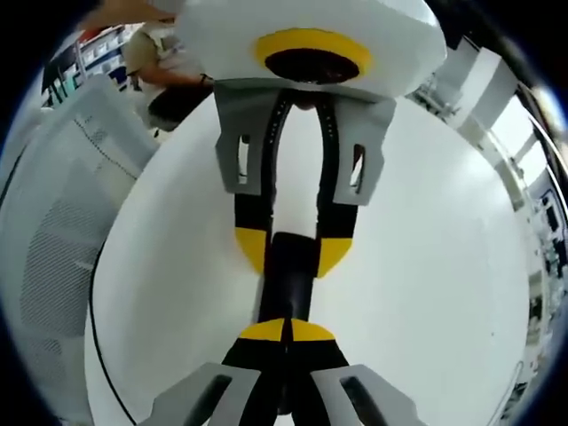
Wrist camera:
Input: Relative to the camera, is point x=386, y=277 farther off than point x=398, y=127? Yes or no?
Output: No.
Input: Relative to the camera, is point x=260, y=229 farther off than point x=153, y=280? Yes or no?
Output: No.
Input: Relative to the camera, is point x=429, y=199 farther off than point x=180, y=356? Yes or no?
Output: Yes.
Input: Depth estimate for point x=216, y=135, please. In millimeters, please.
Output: 213 mm.
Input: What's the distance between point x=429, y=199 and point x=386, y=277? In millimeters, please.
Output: 158 mm.
